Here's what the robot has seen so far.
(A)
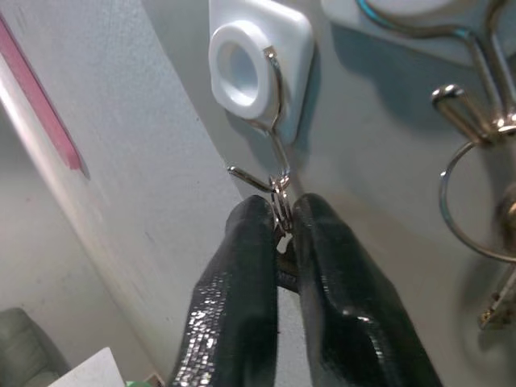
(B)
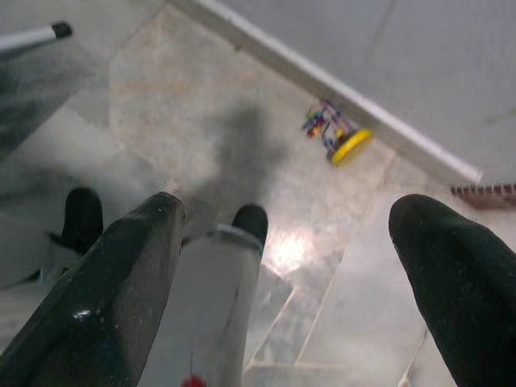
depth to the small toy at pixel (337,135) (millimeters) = 626
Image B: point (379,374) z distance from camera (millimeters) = 620
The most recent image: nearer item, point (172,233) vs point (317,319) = point (172,233)
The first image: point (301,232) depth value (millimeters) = 85
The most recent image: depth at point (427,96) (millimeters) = 434
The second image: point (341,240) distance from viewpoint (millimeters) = 629
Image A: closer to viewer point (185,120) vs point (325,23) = point (325,23)
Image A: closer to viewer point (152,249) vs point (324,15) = point (324,15)
